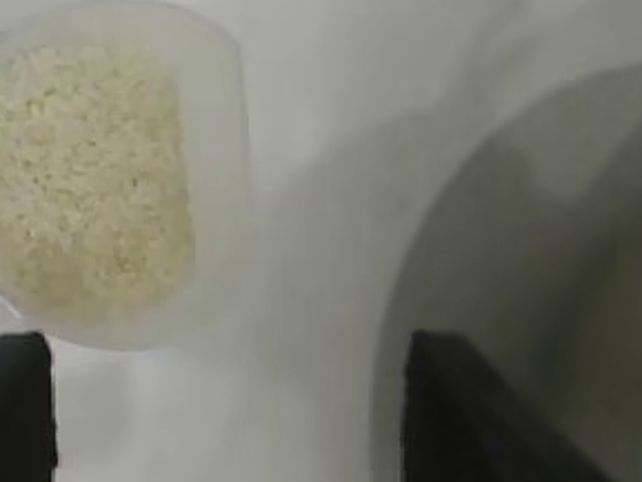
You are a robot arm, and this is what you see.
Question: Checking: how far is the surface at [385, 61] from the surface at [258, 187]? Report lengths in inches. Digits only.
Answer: 2.1

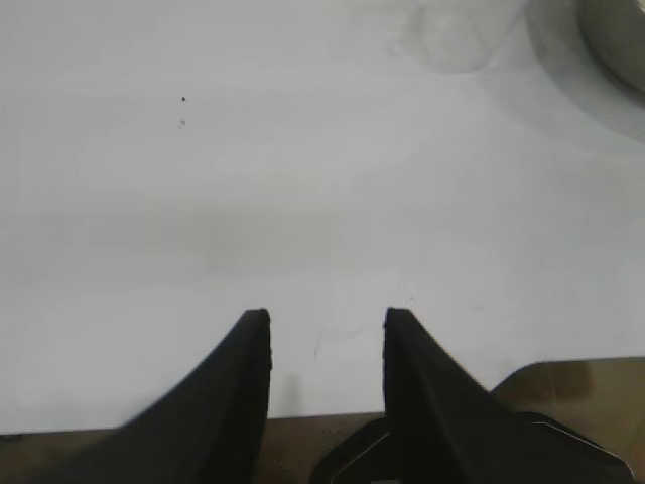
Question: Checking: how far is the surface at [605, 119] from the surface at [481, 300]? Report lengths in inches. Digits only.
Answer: 6.8

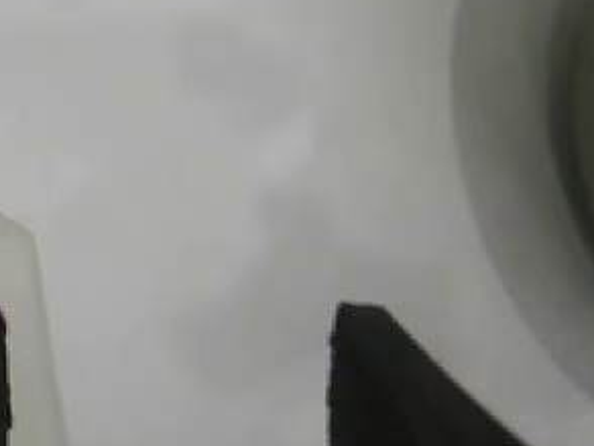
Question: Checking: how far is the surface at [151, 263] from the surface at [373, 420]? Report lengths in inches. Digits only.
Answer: 7.0

